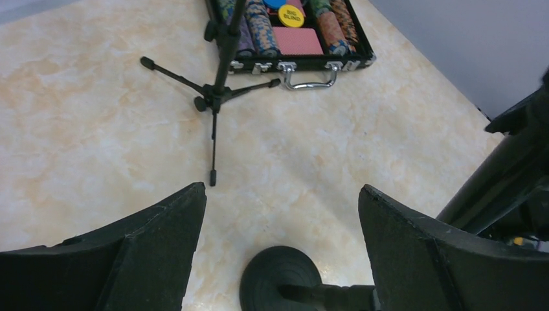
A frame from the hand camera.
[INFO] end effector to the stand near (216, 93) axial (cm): 23
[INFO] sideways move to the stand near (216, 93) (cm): 9 to the left
